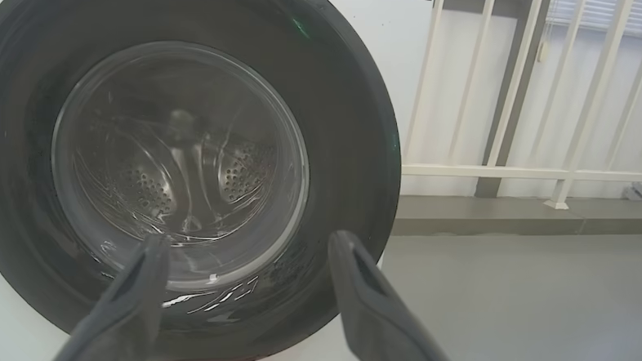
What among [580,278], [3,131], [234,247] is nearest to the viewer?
[3,131]

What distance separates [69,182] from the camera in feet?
1.506

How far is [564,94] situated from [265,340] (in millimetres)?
1798

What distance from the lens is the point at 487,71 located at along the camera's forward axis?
1783mm

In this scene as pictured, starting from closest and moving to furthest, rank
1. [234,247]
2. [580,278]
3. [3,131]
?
1. [3,131]
2. [234,247]
3. [580,278]

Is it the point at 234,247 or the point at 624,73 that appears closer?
the point at 234,247

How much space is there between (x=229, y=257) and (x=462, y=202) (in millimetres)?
1503

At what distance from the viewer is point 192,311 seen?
0.499m

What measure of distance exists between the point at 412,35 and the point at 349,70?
0.139 m

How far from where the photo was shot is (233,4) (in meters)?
0.402

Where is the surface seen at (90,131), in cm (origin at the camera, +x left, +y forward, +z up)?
(28.5, 45.8, 6.3)

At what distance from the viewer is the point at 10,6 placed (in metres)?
0.341

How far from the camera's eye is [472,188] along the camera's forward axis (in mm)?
1996

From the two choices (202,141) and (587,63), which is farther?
(587,63)

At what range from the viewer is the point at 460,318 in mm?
1104

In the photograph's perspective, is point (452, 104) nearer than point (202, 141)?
No

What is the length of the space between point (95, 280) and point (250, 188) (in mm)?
236

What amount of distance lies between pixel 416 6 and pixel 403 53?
5.5cm

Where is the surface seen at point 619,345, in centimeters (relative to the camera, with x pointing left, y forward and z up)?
(-74.7, 108.0, -41.7)

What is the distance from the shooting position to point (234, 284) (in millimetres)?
516

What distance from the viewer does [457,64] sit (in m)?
1.698

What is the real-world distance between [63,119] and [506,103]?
1.768 meters

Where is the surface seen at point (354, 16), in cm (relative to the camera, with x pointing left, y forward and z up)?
(-3.7, 48.9, 19.0)
